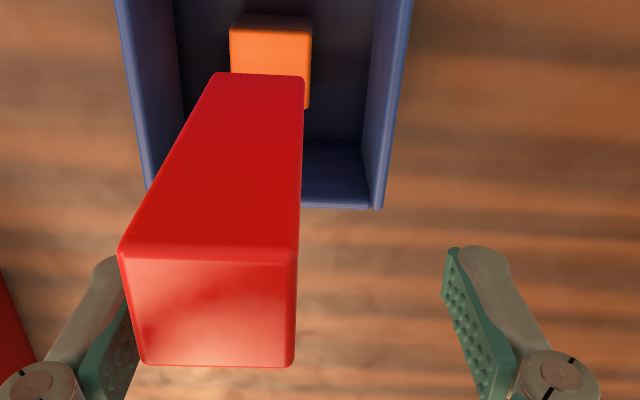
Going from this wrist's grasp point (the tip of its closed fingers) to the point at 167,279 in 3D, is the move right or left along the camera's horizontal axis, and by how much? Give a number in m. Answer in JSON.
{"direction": "left", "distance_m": 0.019}

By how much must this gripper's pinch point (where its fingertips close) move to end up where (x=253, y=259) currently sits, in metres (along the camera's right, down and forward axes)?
(-0.006, -0.009, -0.046)

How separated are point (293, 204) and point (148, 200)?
0.082 feet

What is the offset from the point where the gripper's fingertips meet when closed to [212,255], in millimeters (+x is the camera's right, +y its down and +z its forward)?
(-12, -9, -47)

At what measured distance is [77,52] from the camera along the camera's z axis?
220 millimetres

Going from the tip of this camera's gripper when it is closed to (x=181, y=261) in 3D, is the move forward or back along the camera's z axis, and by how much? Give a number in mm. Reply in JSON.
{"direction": "back", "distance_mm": 47}

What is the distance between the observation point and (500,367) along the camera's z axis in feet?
0.285

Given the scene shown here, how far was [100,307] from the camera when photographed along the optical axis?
9.8 cm

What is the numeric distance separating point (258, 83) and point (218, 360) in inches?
3.14

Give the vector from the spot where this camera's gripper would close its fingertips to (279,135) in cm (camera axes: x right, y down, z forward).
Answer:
(-0.5, -3.2, -1.2)

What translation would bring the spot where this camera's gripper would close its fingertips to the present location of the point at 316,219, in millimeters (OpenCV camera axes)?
(2, -7, 153)

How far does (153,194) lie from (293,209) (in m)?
0.025

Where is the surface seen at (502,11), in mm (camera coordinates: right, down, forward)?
(82, -84, 212)

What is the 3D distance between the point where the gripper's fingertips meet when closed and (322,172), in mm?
96

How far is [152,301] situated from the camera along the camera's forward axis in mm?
77

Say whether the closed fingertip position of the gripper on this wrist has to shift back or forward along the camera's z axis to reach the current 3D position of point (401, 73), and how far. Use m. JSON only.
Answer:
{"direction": "forward", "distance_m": 0.045}

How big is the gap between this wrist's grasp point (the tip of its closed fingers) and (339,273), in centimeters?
17.8

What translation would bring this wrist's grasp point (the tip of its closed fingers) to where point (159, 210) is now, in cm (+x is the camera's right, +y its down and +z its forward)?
(-2.2, -1.6, -3.9)

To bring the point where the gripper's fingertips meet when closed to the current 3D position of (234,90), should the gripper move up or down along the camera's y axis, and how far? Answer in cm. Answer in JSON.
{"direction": "up", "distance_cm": 4.8}

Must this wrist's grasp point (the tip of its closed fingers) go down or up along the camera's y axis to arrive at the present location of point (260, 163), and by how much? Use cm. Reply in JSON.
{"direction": "up", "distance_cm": 2.5}
